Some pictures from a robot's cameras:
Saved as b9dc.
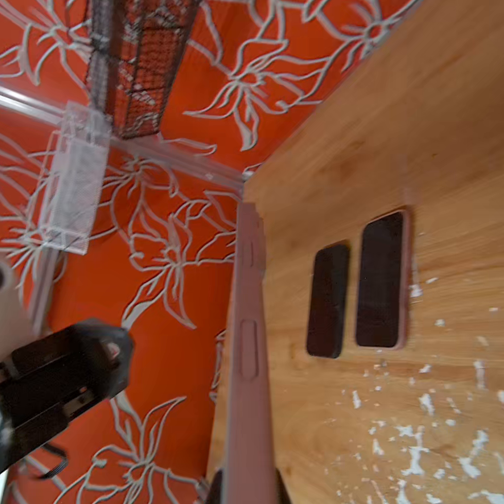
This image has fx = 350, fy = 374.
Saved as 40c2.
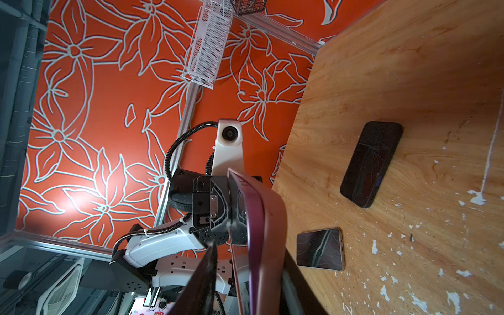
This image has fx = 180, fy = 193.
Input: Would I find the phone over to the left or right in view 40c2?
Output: Right.
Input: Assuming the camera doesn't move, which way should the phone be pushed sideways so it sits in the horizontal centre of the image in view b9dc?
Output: Left.
